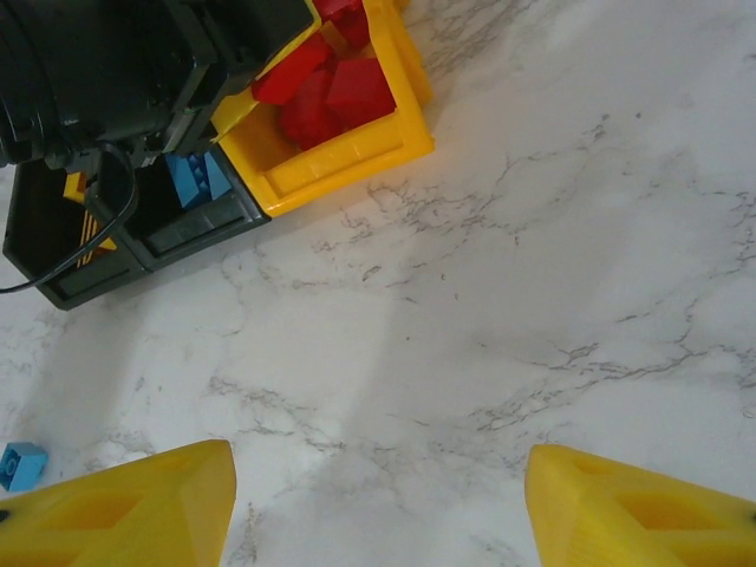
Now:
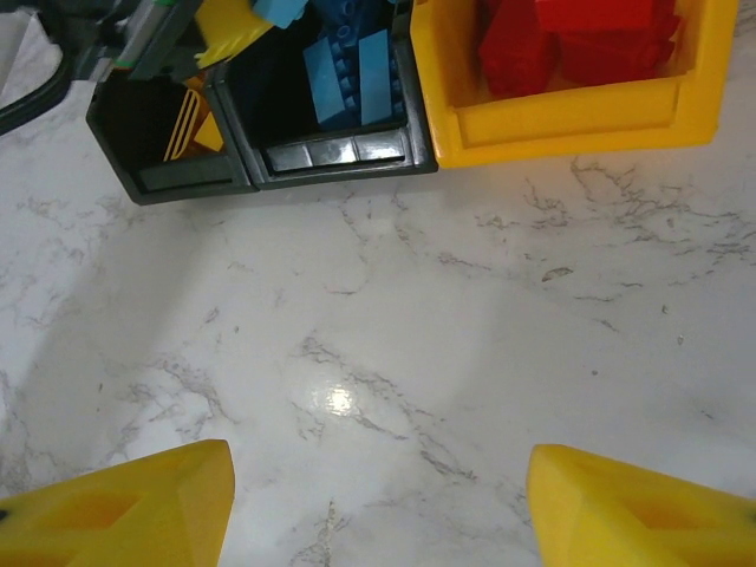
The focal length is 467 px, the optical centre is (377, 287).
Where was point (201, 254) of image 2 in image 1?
[124, 336]
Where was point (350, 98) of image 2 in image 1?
[202, 183]
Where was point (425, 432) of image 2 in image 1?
[305, 423]
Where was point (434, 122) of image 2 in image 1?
[251, 186]
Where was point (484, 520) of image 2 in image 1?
[356, 476]
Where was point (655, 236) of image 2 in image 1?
[428, 225]
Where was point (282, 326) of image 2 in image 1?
[193, 374]
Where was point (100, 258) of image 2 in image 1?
[46, 364]
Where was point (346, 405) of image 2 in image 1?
[248, 422]
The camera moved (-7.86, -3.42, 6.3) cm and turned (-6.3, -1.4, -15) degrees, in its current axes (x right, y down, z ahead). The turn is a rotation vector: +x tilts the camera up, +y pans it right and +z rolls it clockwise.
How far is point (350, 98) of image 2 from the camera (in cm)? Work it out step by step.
Match in image 1: (202, 183)
Lens distortion: small
Corrected for the turn = (202, 183) rotated by (6.3, 1.4, 15) degrees = (249, 87)
Disparity in x = 249 - 350 = -101 px
Pixels from centre = 249 - 377 = -128 px
Depth = (focal length * move right - pixels from centre * move ahead) / disparity = (467 * (-7.86) - (-128) * 6.3) / (-101) = (-3670.62 - (-806.4)) / (-101) = -2864.22 / (-101) = 28.4 cm
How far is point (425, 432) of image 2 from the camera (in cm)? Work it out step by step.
Match in image 1: (305, 423)
Lens distortion: small
Corrected for the turn = (305, 423) rotated by (6.3, 1.4, 15) degrees = (293, 348)
Disparity in x = 293 - 425 = -132 px
Pixels from centre = 293 - 377 = -84 px
Depth = (focal length * move right - pixels from centre * move ahead) / disparity = (467 * (-7.86) - (-84) * 6.3) / (-132) = (-3670.62 - (-529.2)) / (-132) = -3141.42 / (-132) = 23.8 cm
